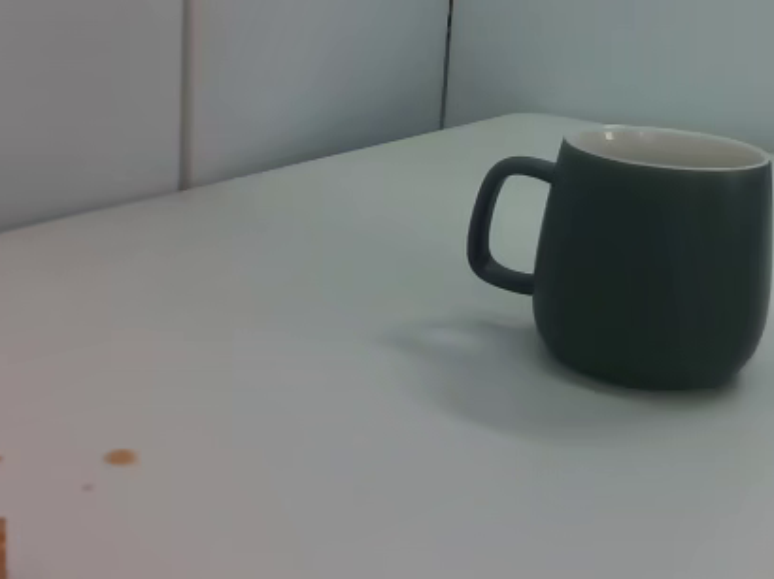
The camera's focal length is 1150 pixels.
- Before the grasp: does the cup seen at x=648, y=285 fit within a 2 inches grip aperture? Reply YES or NO.
- NO
